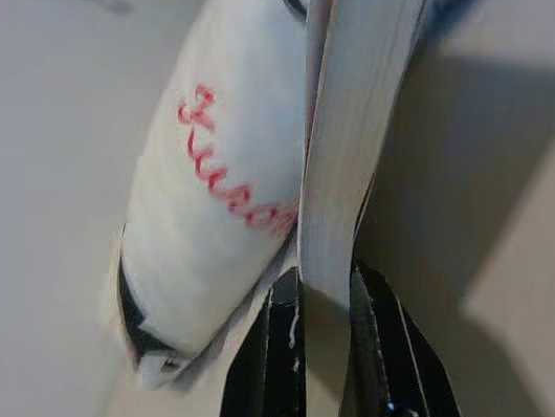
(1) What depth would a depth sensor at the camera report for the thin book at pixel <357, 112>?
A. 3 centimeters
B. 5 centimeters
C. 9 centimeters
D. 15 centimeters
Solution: C
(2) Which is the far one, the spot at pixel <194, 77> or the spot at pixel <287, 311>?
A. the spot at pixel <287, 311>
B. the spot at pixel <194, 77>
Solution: B
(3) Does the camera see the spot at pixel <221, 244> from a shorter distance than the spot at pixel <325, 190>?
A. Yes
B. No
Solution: B
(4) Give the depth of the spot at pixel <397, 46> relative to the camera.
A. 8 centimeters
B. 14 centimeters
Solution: A
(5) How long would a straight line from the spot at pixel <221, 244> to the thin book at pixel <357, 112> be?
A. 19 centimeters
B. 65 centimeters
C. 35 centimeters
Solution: A
